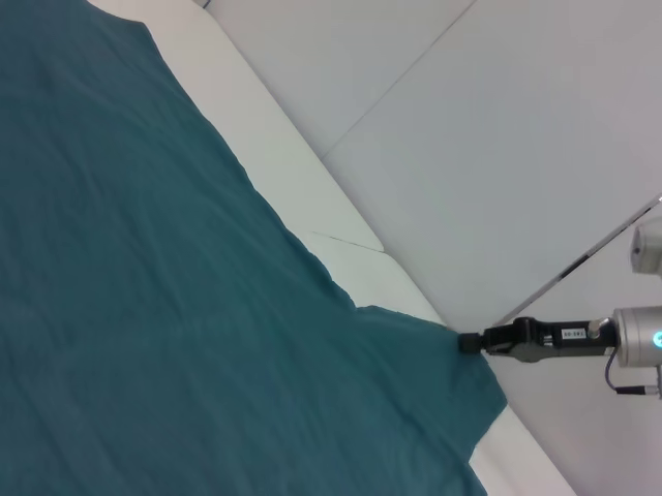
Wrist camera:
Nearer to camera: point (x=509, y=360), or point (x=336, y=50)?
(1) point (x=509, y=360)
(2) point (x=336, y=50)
1
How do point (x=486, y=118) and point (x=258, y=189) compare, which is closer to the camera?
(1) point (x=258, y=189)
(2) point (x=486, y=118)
1
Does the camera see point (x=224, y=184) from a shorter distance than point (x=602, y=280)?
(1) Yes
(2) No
1
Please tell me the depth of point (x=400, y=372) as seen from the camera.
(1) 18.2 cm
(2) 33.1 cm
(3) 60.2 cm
3
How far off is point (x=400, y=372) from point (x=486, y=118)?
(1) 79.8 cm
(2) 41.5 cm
2
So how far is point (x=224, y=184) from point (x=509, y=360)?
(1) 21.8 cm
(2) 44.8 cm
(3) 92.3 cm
2
